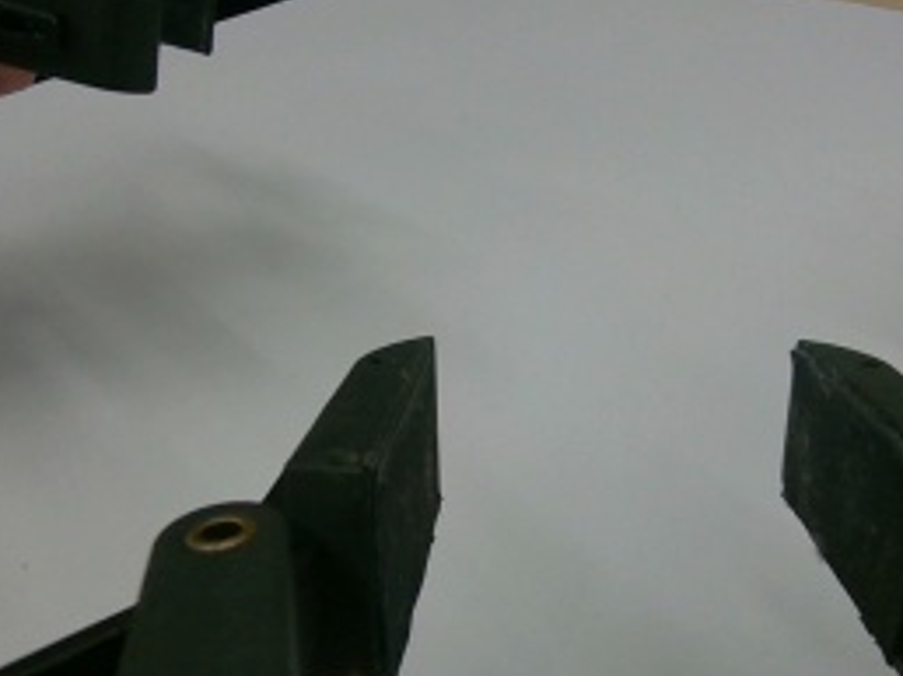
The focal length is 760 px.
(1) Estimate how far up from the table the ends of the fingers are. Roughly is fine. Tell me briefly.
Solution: The fingertips are 3in off the table.
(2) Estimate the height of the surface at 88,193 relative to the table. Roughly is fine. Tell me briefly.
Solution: The surface at 88,193 is 0in above the table.
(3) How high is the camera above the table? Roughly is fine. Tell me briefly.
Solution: The lens's height over the table is 6in.
